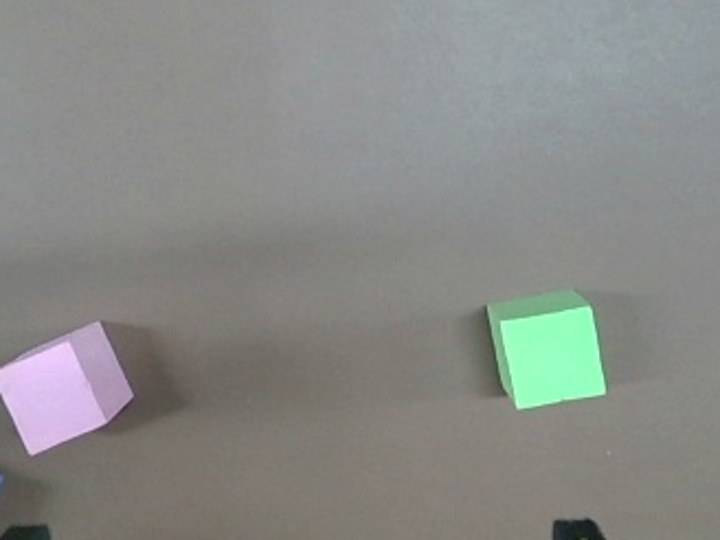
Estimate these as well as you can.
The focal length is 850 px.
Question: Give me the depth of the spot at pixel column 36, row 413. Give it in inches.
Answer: 22.3 inches

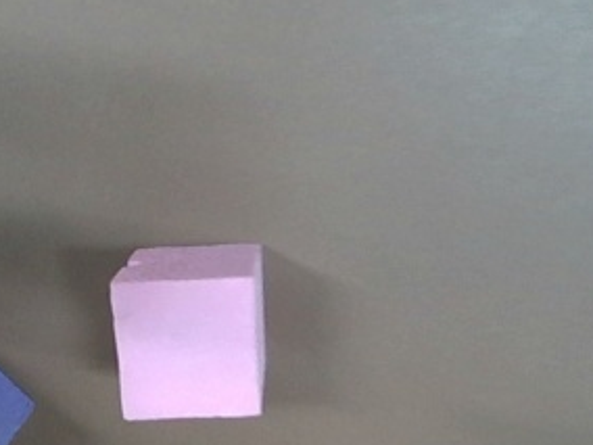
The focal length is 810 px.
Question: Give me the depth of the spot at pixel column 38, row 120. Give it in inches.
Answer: 14.6 inches

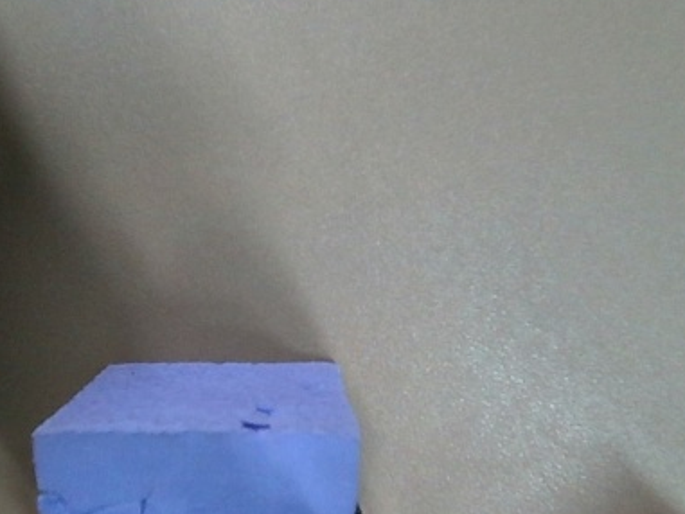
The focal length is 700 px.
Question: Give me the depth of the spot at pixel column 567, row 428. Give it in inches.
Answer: 7.3 inches

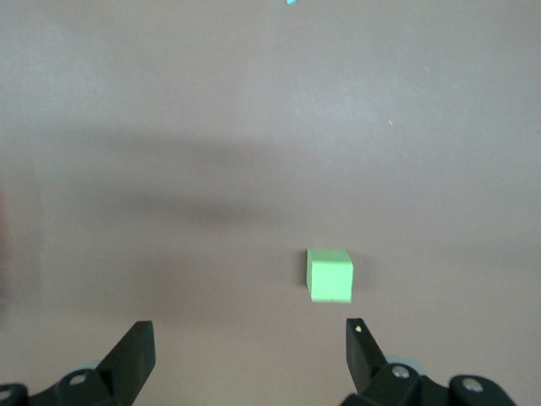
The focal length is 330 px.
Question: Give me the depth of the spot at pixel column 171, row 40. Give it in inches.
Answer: 18.2 inches

